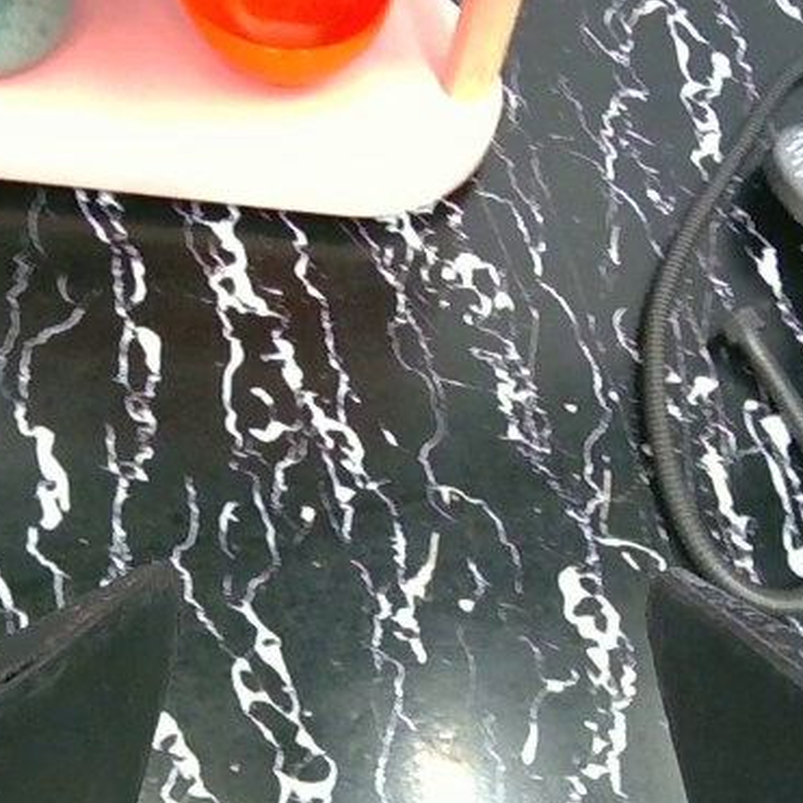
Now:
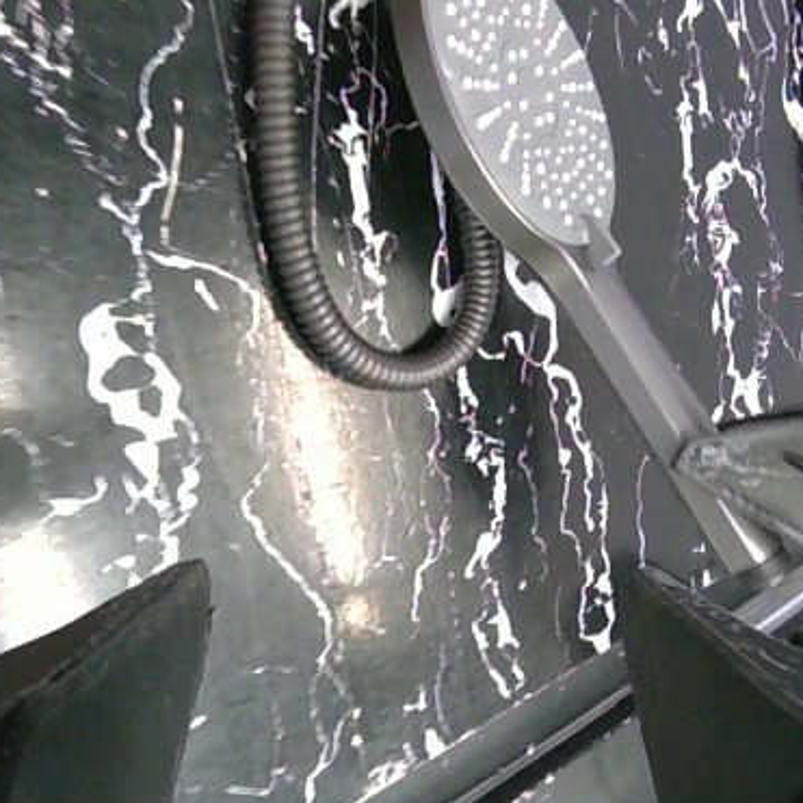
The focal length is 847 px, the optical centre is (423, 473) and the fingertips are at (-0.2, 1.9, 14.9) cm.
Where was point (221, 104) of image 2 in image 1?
[630, 455]
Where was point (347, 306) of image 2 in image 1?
[725, 561]
